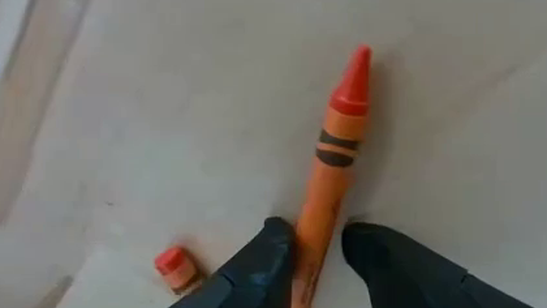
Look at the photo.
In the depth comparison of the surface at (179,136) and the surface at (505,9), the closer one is the surface at (505,9).
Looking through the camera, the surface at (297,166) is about 9 cm away.
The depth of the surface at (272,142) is 9 cm.
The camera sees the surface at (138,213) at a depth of 11 cm.
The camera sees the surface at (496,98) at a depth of 7 cm.
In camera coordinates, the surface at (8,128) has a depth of 11 cm.
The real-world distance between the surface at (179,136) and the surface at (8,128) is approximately 5 cm.
